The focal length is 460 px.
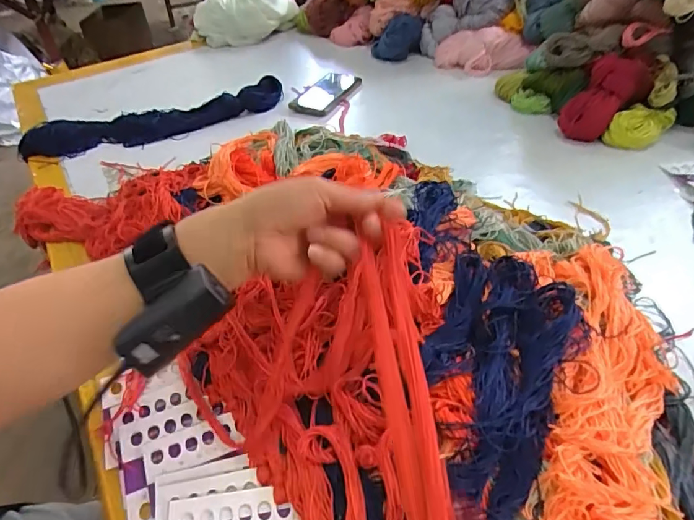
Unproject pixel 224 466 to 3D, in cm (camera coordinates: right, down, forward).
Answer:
(-9.3, 15.6, 35.1)

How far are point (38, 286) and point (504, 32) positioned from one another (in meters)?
0.892

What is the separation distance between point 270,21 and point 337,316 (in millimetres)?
961

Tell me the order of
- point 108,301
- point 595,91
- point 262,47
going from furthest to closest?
point 262,47 > point 595,91 > point 108,301

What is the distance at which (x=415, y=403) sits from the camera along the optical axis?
32.6 cm

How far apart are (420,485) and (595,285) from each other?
0.766 ft

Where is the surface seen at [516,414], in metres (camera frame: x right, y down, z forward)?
(0.116, 0.106, 0.337)

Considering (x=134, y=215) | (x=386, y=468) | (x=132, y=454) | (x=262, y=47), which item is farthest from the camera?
(x=262, y=47)

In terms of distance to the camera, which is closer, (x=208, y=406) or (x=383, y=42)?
(x=208, y=406)

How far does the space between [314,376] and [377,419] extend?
61 mm

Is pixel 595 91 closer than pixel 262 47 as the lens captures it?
Yes

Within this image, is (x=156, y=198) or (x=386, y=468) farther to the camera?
(x=156, y=198)

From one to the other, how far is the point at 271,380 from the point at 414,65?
2.583ft

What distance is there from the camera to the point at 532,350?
14.56 inches

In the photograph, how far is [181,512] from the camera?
0.327m

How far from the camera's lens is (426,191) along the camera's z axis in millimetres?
491

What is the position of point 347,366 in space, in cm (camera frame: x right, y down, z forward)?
(-0.1, 8.3, 36.8)

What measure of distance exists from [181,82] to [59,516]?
39.45 inches

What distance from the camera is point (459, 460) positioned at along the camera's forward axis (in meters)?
0.324

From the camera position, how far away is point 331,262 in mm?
327

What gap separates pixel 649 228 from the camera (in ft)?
1.831

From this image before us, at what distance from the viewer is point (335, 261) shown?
0.327 m

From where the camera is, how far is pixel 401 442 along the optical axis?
32.1 centimetres
